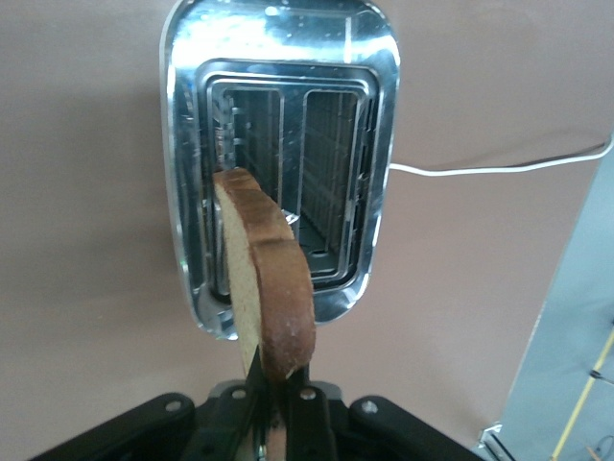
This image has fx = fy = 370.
Estimate depth: the surface at 18,440.
a: 25.3 cm
b: 47.7 cm
Answer: b
What's the depth to the bread at pixel 262,288?
a: 12.6 cm
b: 21.7 cm
Answer: a
Camera-to-surface at 432,116 range?
a: 47.7 cm
b: 21.9 cm
c: 10.1 cm
d: 4.6 cm
Answer: a
What distance is the toaster at pixel 279,153 from the camera at?
a: 48.7 cm
b: 24.3 cm
c: 6.1 cm
d: 12.2 cm
Answer: b
Need to know the nearer one: the surface at 305,181 or the surface at 33,386.
a: the surface at 305,181
b: the surface at 33,386
Answer: a
Which of the two, the surface at 132,279 or the surface at 88,62, is further from the camera?
a: the surface at 132,279
b: the surface at 88,62
Answer: a
From where this photo was taken, how far away is the surface at 90,161?
a: 73.5 cm
b: 36.9 cm
c: 146.6 cm
Answer: b
how far is it the bread at pixel 262,288 to the surface at 432,116
a: 81.1 cm
b: 42.6 cm
Answer: b
